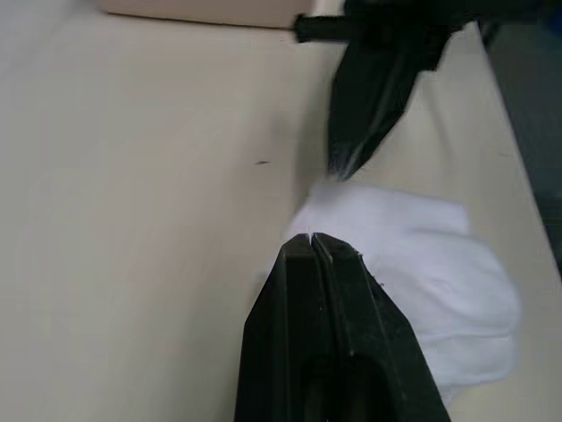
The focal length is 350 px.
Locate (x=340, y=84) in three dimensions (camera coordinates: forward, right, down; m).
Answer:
(0.146, 0.025, -0.053)

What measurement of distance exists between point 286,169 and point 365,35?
0.325 feet

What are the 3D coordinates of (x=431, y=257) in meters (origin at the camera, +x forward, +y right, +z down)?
(0.134, 0.057, 0.018)

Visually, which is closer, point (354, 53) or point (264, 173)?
point (354, 53)

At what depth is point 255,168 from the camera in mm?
230

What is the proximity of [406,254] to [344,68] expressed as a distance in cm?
8.1

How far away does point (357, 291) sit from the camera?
67mm

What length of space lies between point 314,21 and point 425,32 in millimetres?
45

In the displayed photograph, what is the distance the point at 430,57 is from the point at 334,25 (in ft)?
0.137

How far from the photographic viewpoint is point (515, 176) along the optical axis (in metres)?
0.229

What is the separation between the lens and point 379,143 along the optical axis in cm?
13.8

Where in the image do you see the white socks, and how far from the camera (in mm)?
[422,274], 129 mm

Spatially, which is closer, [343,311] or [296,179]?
[343,311]

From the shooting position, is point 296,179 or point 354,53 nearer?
point 354,53

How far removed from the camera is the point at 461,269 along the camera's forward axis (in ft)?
0.432

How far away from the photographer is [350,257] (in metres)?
0.075

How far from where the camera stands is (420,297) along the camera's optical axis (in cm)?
12.5

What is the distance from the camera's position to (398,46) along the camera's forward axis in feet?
0.451
